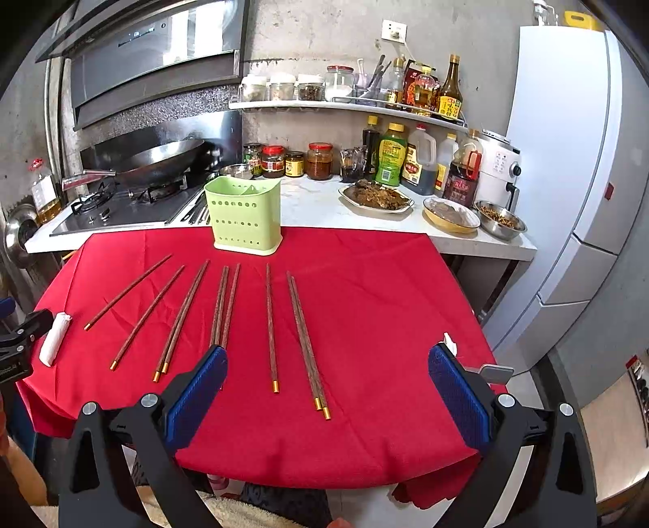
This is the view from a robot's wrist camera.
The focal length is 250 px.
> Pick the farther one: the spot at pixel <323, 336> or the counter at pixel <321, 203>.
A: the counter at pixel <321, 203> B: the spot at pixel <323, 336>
A
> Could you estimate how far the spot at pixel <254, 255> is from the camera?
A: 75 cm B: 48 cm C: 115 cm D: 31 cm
B
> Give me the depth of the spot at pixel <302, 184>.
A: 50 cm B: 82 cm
B
